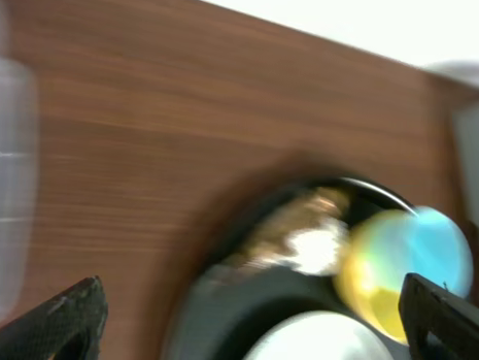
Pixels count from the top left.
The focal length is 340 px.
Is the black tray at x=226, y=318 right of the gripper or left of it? My answer: left.
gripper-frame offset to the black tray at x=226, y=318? It's 2.5 cm left, 16.3 cm down and 13.2 cm forward.
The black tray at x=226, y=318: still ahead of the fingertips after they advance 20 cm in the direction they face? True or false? false
